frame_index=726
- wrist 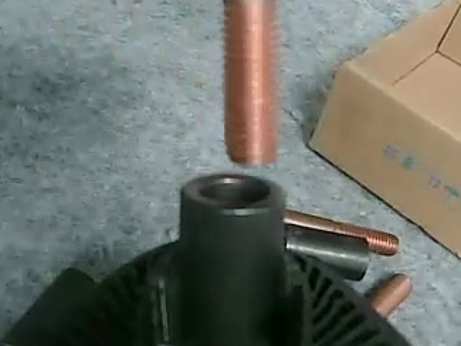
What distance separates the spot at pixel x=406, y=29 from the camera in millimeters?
314

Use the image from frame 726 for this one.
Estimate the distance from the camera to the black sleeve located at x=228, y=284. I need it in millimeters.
106

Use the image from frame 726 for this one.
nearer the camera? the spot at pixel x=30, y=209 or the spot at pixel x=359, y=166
spot at pixel x=30, y=209

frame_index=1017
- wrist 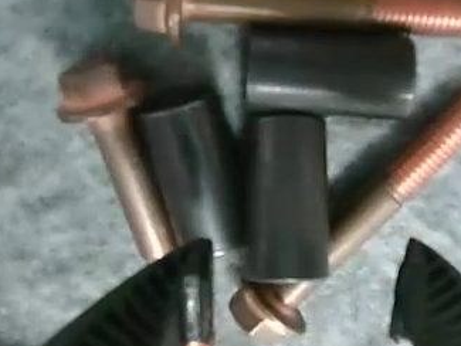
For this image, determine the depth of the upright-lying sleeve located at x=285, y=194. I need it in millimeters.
130

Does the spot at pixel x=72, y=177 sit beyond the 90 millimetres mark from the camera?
Yes.

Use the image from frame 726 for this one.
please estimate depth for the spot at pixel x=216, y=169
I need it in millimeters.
285

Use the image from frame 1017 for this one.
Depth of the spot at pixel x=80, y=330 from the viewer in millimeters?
96

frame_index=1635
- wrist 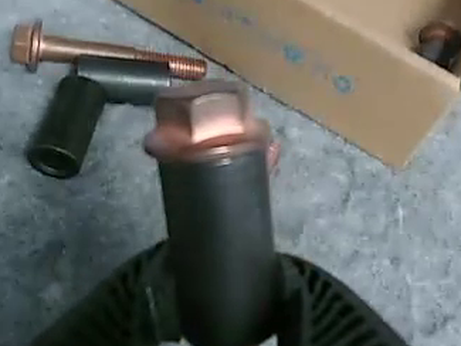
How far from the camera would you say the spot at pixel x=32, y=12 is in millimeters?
266

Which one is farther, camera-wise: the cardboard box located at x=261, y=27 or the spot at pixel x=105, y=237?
cardboard box located at x=261, y=27

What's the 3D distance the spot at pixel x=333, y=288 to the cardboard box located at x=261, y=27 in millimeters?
154

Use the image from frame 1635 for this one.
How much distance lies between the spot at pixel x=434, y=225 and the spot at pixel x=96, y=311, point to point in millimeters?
173

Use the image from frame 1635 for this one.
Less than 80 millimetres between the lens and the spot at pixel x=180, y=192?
No.

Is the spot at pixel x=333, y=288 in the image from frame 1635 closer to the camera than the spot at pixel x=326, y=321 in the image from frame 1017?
Yes.

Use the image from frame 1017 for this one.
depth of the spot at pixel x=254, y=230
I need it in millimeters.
132

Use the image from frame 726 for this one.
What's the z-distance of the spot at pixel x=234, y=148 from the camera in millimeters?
108

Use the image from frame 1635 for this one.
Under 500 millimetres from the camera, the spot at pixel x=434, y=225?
Yes.

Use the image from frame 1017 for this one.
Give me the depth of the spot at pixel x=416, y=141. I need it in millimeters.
140

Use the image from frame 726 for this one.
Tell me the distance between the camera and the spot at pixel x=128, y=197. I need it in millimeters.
264

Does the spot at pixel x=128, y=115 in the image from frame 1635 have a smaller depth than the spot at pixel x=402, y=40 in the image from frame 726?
Yes.

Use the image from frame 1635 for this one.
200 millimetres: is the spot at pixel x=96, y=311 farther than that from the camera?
No.

